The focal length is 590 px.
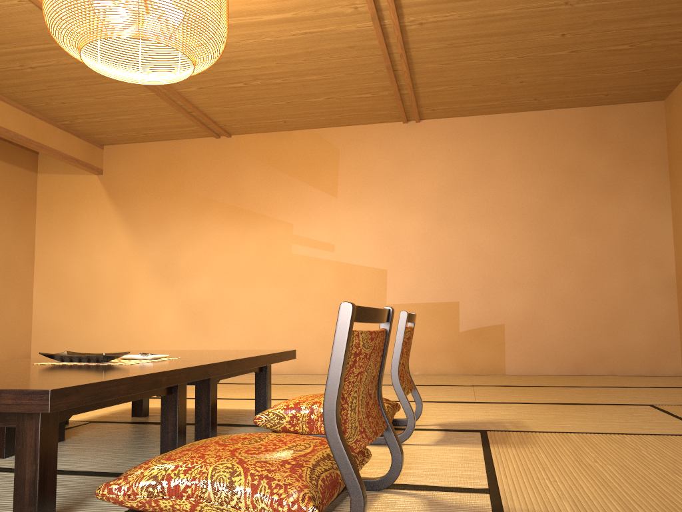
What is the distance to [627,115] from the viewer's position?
5.49 m

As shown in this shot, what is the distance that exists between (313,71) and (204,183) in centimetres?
211

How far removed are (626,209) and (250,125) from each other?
145 inches

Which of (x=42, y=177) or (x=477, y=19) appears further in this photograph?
(x=42, y=177)

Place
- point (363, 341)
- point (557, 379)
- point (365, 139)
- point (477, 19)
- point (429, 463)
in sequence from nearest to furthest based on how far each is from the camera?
point (363, 341)
point (429, 463)
point (477, 19)
point (557, 379)
point (365, 139)

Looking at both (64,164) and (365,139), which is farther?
(64,164)

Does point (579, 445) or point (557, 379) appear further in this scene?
point (557, 379)

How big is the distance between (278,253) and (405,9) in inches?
115

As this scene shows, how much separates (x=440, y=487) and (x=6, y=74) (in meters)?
4.70

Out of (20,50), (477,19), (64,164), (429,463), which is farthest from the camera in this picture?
(64,164)

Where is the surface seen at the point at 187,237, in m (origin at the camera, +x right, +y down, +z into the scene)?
(-1.63, -0.32, 6.28)

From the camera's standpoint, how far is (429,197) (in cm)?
579

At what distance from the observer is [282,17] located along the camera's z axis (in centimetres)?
388

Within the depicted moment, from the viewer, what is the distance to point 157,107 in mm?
5450

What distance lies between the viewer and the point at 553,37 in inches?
165

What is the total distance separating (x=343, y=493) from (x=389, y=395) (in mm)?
2433

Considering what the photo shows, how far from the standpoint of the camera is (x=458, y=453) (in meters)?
2.25

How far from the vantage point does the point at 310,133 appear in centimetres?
610

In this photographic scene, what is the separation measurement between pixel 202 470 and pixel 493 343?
4480 millimetres

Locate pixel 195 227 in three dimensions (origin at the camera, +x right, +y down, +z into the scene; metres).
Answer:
(-1.54, -0.43, 6.27)

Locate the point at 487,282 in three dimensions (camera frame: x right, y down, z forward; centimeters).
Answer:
(139, 14, 560)

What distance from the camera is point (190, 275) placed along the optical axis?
20.4ft

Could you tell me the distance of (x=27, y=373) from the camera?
5.95 ft
